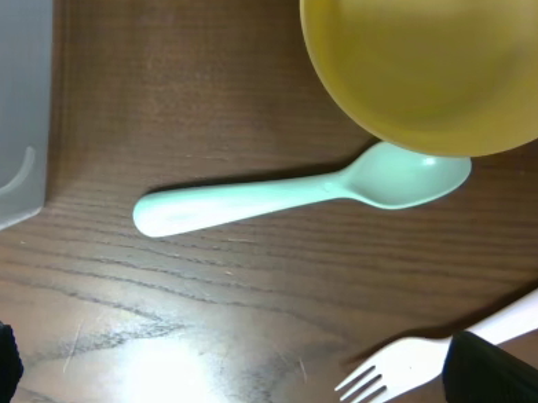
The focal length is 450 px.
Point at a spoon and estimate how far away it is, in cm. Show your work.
Location: (395, 179)
Opposite edges: (136, 204), (471, 166)
Size in the image = √((471 − 136)² + (204 − 166)²) = 337 px
True size ≈ 16.0 cm
Distance = focal length × true size / size in the image = 450 × 16.0 / 337 = 21.4 cm
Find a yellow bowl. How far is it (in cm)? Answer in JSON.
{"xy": [465, 44], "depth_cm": 20.5}
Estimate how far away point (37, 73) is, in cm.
22.6
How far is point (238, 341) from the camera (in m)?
0.233
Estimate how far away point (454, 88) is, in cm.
20.7
